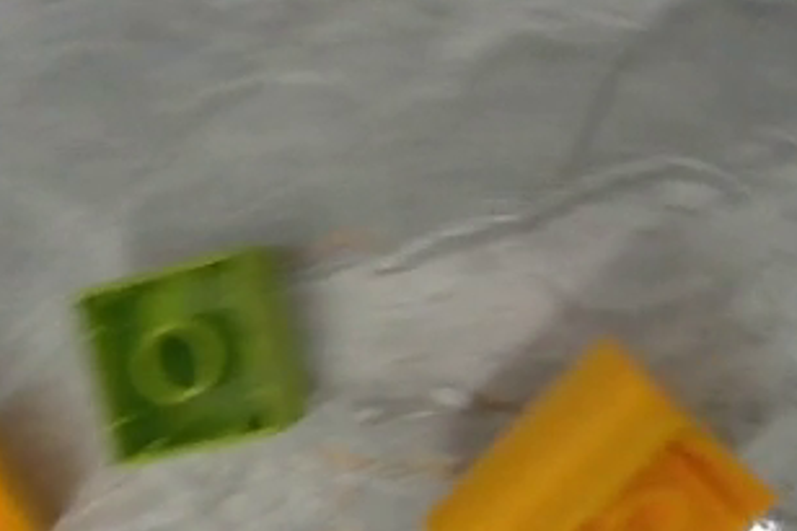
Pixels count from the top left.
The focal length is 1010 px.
Can you estimate how wide the small green brick near (192, 353) actually is? Use centimeters. 3.9
Could you check which is nearer to the camera, the small green brick near (192, 353) or the orange brick near (599, 508)? orange brick
